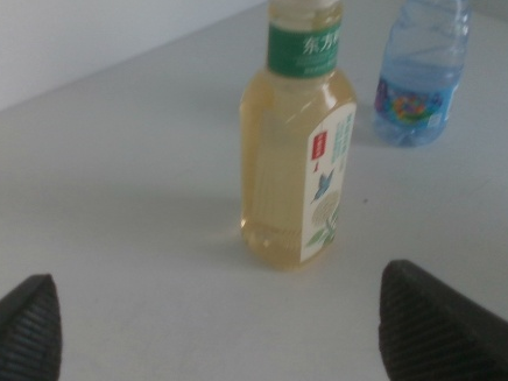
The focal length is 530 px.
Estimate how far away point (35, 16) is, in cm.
53.9
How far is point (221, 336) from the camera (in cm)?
34.5
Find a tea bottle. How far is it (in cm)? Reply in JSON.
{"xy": [294, 161], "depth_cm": 31.9}
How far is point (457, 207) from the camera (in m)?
0.422
